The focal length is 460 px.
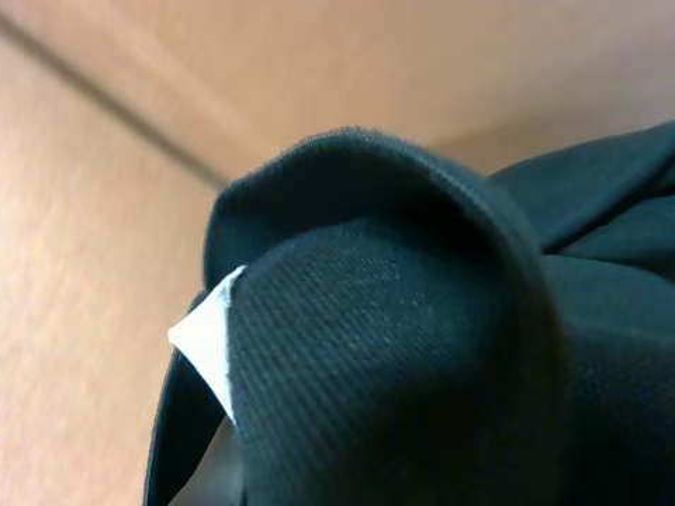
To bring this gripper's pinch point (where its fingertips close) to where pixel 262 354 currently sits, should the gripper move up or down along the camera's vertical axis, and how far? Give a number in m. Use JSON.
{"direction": "up", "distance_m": 0.020}

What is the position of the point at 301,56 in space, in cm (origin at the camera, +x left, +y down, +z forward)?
(1.8, -9.5, 22.0)

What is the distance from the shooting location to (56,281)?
32.8 cm

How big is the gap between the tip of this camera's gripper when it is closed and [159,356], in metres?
0.33

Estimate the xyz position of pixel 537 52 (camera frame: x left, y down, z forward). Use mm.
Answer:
(-74, -75, 177)

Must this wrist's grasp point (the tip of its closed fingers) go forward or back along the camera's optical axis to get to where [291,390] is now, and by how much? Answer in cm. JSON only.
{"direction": "back", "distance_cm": 3.5}

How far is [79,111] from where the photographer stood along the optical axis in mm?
313

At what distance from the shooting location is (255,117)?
0.898 ft

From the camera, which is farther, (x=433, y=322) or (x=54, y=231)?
(x=54, y=231)

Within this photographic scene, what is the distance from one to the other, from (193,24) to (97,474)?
0.36 meters

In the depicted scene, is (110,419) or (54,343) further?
(110,419)

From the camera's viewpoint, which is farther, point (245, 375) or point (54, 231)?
point (54, 231)

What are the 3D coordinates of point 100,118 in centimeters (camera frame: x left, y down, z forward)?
(17.5, -9.9, 32.2)

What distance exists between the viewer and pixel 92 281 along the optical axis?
34.4 cm

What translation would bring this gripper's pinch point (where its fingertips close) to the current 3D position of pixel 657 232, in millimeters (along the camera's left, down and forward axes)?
(-149, -43, 118)

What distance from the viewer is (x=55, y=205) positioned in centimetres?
31.8

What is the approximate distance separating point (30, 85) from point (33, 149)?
0.142 feet

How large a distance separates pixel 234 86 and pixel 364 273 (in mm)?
217

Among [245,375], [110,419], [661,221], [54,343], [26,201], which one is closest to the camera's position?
[245,375]

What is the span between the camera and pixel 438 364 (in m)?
0.06

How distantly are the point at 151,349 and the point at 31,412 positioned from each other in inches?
3.92

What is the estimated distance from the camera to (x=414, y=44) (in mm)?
196

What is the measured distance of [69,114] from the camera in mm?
309

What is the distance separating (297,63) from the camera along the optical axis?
0.23 m

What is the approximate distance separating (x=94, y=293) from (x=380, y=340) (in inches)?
13.69

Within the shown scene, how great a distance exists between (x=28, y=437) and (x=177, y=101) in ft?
0.92

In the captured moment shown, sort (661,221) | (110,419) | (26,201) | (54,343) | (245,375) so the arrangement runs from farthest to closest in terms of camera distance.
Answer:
(110,419) → (54,343) → (26,201) → (661,221) → (245,375)
